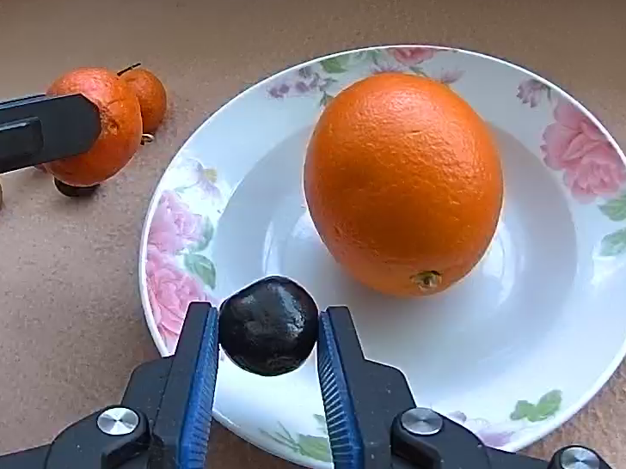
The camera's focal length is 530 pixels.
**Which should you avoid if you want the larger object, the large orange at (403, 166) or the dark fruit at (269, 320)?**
the dark fruit

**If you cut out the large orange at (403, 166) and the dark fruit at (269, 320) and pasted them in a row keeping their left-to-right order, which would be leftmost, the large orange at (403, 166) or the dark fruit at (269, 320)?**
the dark fruit

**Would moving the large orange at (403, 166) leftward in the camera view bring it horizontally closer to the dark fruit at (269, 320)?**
yes

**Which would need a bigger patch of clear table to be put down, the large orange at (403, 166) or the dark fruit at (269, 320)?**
the large orange

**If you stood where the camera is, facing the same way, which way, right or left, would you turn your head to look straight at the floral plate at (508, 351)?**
right

